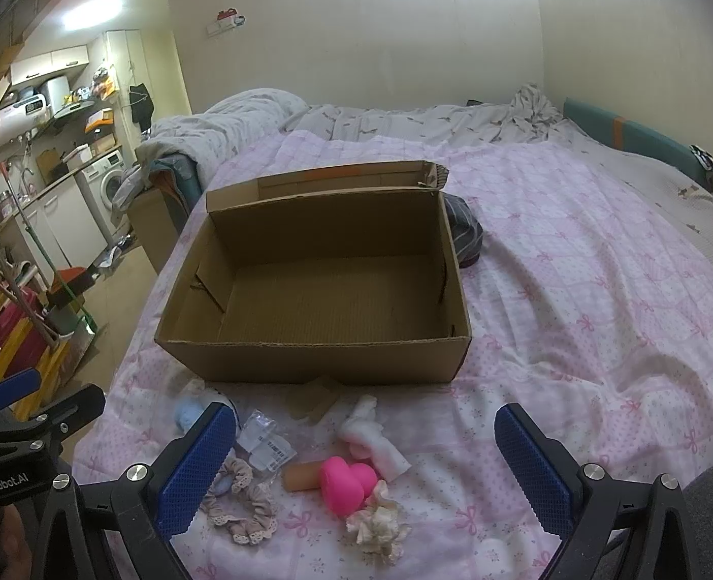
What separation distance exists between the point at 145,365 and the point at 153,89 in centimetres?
365.7

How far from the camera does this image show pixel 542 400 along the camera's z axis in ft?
0.75

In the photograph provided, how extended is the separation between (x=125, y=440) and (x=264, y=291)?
26.1 centimetres

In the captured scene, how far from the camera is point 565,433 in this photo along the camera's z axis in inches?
7.80

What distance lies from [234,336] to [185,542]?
0.800 feet

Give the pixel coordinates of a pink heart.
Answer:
(345, 483)

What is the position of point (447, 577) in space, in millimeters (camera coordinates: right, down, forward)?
(62, 196, 140)

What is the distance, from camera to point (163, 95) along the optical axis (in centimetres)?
252.9

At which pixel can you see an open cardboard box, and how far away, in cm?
[318, 359], 24.7 cm

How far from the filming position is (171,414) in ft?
0.91

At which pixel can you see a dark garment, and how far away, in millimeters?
(464, 236), 389 millimeters

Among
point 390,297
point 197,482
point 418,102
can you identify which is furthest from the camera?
point 418,102

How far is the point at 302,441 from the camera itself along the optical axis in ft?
0.81

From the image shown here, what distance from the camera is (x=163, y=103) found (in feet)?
8.41

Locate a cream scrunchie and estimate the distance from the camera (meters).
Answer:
(378, 521), 0.153 meters

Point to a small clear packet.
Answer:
(268, 444)

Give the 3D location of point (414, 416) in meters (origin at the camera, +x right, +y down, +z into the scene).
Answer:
(0.049, 0.107, 0.248)

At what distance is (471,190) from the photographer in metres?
0.59

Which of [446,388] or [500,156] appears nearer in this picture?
[446,388]

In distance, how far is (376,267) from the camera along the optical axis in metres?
0.40

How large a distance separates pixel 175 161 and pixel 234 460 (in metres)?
0.60

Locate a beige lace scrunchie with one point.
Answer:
(240, 506)

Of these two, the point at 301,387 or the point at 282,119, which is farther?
the point at 282,119
